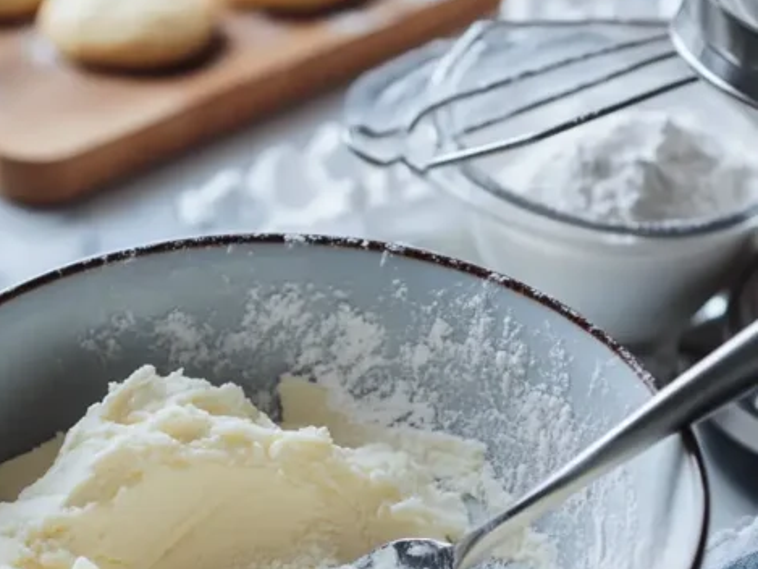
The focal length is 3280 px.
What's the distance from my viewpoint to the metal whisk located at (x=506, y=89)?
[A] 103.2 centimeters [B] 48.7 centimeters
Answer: A
